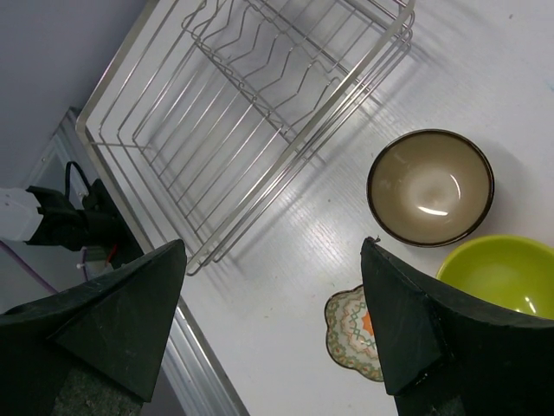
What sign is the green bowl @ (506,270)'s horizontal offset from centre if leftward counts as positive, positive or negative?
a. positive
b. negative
b

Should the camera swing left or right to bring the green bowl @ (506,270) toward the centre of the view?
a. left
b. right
b

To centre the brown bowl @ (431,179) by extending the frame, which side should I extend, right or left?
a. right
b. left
a

